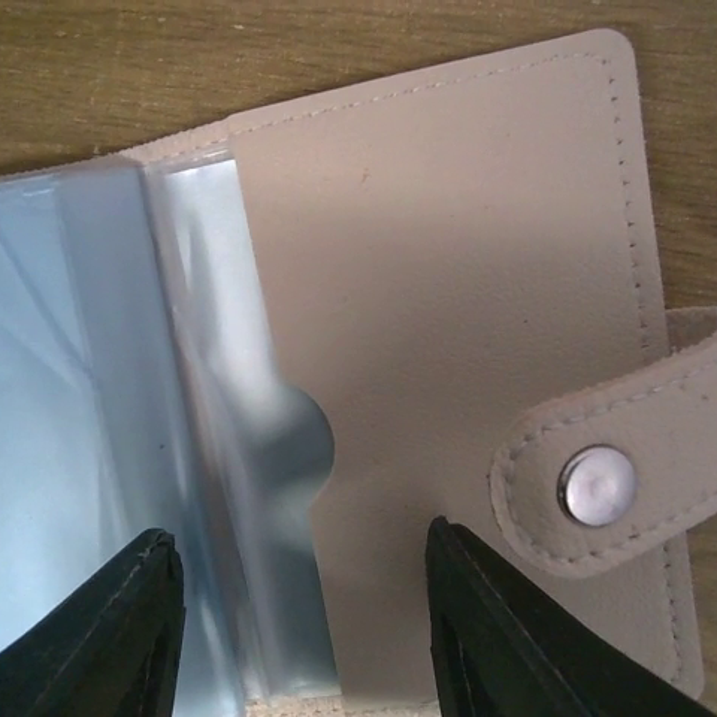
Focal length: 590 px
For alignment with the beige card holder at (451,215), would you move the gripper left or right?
right
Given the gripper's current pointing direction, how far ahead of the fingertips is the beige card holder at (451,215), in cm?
1.8
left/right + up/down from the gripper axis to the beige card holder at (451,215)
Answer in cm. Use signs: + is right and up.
(2.2, 5.2)
